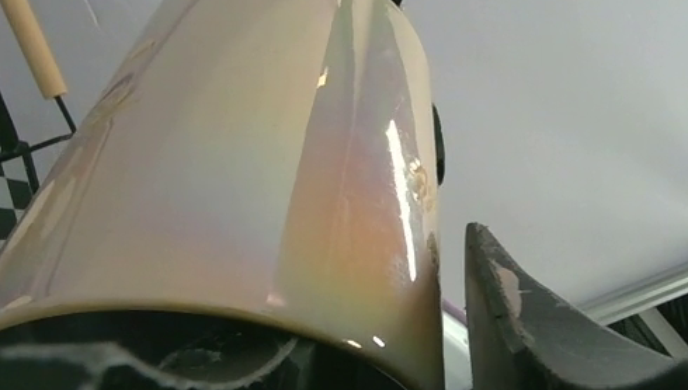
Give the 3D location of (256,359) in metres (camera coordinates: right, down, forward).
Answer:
(-0.010, 0.019, 0.075)

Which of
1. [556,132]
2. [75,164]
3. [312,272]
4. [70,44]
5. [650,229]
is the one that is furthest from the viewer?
[650,229]

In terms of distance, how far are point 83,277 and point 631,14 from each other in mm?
776

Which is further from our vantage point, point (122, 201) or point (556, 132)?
point (556, 132)

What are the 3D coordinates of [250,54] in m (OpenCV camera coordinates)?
(-0.020, -0.031, 0.133)

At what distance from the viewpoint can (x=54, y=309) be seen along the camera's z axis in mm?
96

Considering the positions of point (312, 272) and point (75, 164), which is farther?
point (75, 164)

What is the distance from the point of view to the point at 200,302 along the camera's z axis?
0.302 feet

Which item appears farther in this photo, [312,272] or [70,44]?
[70,44]

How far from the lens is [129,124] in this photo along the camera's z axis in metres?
0.123

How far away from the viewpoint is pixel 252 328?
8.9cm

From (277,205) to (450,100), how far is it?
67.8 centimetres

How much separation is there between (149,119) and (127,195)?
0.020 m

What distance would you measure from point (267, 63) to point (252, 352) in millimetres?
71

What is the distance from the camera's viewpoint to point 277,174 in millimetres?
111

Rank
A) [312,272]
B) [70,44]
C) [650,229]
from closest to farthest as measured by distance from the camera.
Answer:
1. [312,272]
2. [70,44]
3. [650,229]

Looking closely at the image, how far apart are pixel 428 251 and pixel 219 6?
0.078m

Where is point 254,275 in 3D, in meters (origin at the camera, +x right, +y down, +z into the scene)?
(-0.013, 0.012, 0.096)

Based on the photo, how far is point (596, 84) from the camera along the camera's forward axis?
0.754m

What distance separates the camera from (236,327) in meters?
0.090

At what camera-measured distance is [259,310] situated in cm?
9.2

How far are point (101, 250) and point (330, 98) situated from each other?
0.054 meters

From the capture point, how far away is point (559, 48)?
0.733m
